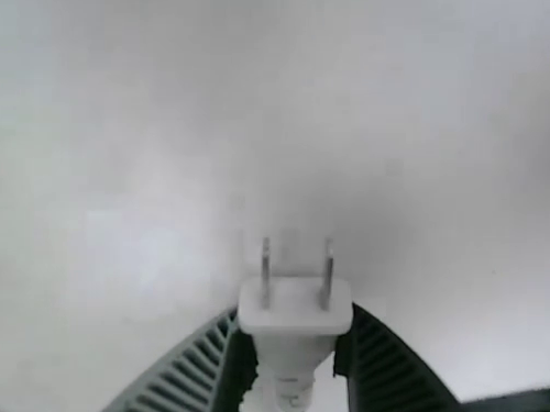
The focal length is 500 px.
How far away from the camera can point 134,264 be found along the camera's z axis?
0.377 feet

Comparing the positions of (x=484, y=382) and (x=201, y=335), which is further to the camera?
(x=484, y=382)

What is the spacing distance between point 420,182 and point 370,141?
17mm

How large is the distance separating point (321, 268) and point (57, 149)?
0.207 ft

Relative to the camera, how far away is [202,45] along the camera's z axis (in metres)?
0.086

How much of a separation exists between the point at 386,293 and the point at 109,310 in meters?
0.070

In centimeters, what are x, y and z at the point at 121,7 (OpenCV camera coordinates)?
(-2.4, -3.2, 8.2)

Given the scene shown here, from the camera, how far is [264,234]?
113 millimetres

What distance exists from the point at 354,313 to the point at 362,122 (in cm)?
4.7

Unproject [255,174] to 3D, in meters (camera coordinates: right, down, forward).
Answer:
(-0.004, -0.007, 0.103)

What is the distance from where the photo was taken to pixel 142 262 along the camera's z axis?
0.377 ft

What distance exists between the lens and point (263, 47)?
0.087m

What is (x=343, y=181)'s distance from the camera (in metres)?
0.107

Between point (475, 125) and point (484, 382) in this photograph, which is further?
point (484, 382)

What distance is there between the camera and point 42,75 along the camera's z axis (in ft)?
0.285

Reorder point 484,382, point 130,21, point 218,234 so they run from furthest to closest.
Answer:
point 484,382 > point 218,234 > point 130,21

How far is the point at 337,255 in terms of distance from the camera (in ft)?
0.391

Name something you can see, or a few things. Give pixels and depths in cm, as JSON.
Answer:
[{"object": "white two-prong plug", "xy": [295, 300], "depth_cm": 11.2}]
